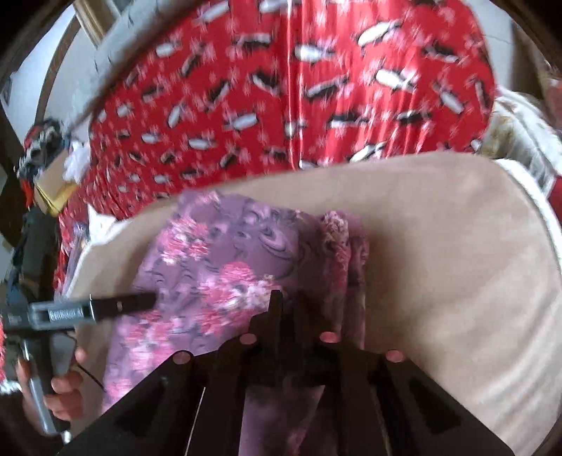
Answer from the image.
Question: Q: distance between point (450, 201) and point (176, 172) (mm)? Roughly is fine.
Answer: Close to 412 mm.

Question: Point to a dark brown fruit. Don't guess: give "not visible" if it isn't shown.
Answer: not visible

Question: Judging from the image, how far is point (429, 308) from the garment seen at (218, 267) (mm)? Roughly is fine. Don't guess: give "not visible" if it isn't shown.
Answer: My estimate is 142 mm.

